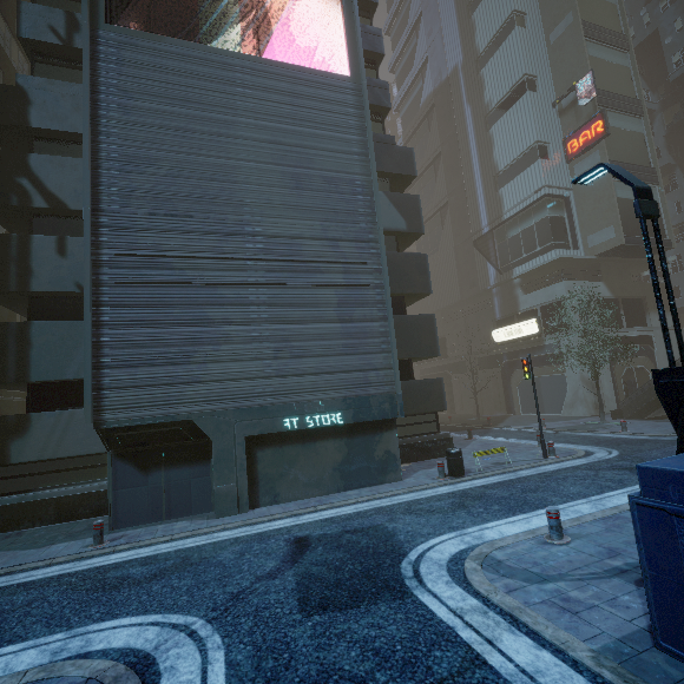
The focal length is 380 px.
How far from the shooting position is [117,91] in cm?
1189

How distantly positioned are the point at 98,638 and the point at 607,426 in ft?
78.8

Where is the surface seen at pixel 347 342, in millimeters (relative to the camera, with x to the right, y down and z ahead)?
(203, 35, 12852)

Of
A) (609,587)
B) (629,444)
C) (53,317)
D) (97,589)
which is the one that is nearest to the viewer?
(609,587)

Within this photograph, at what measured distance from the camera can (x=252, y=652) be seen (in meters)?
4.74

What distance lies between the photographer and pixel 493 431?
24151 mm

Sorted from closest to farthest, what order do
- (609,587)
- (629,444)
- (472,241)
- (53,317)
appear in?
(609,587)
(53,317)
(629,444)
(472,241)

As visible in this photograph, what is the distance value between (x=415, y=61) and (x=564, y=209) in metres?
29.9

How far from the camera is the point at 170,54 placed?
41.4 ft

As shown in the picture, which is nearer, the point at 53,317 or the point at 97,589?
the point at 97,589

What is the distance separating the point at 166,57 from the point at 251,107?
2920 millimetres

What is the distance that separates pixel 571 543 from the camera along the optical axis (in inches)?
269

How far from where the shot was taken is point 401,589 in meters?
5.88

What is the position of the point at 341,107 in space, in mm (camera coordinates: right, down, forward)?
(4, -8812, 14390)

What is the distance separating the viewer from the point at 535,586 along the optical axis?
5519 mm

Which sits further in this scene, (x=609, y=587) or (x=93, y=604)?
(x=93, y=604)

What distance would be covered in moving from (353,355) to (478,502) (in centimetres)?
582

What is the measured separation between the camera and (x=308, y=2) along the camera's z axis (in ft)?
96.3

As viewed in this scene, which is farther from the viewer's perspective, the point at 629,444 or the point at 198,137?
the point at 629,444

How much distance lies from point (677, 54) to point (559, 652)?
173 ft

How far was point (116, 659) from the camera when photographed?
4953 mm

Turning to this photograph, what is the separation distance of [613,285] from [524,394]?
11.2m

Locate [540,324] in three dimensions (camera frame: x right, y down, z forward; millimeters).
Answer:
(15835, -1326, 29598)
